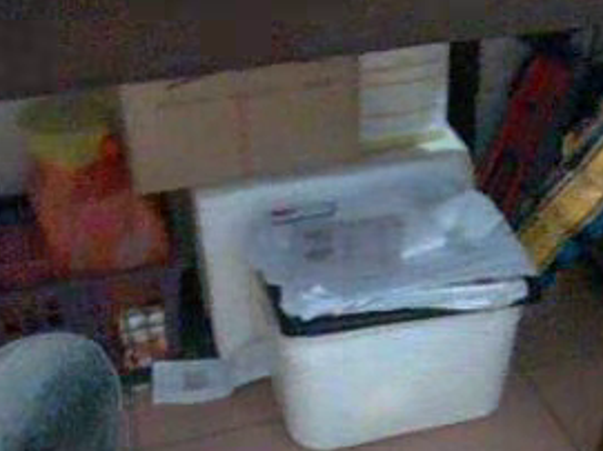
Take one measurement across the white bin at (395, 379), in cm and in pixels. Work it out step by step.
Actual span ≈ 29.9 cm
Edge pixels: (274, 384), (505, 375)
Span in pixels = √((505 − 274)² + (384 − 375)²) = 231 px
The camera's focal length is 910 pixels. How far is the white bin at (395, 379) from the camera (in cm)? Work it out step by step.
Distance from the camera = focal length × actual span ÷ span in pixels = 910 × 29.9 ÷ 231 = 117.8 cm
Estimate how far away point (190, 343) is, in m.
1.32
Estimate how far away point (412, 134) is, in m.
1.25
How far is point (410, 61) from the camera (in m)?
1.19
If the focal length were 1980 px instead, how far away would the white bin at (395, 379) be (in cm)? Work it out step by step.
Distance from the camera = focal length × actual span ÷ span in pixels = 1980 × 29.9 ÷ 231 = 256.3 cm
